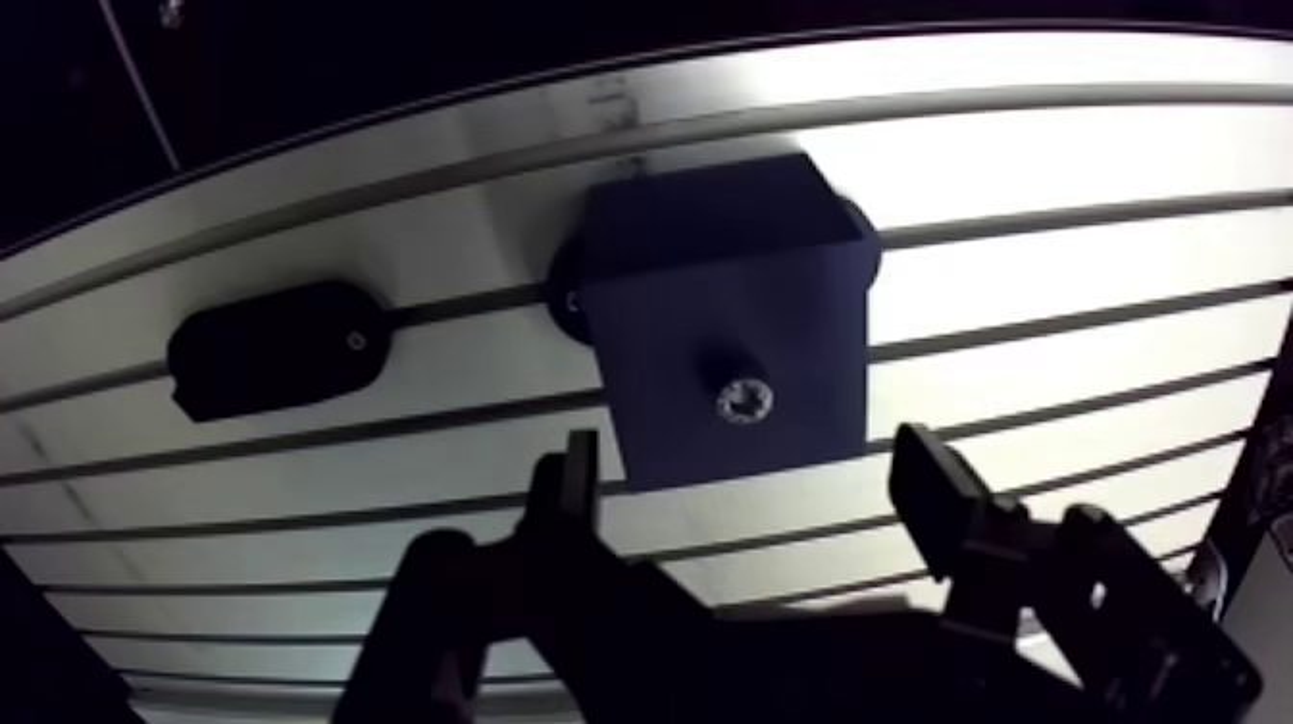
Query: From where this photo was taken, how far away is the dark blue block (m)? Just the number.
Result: 0.186
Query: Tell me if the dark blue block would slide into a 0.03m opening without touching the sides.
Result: No
